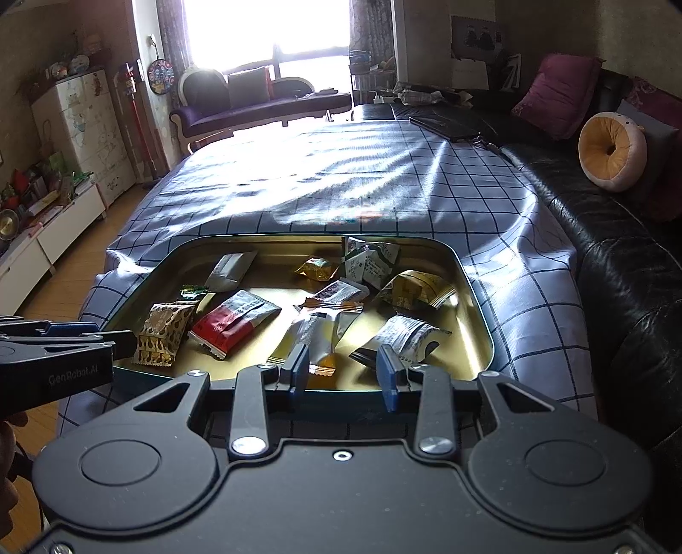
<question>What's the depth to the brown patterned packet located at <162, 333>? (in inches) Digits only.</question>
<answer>9.1</answer>
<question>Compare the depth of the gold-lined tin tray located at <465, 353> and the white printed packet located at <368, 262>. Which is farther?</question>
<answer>white printed packet</answer>
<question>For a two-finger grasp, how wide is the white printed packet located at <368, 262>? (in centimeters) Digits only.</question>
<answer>5.1</answer>
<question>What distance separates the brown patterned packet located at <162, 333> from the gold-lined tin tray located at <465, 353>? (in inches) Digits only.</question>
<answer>9.6</answer>
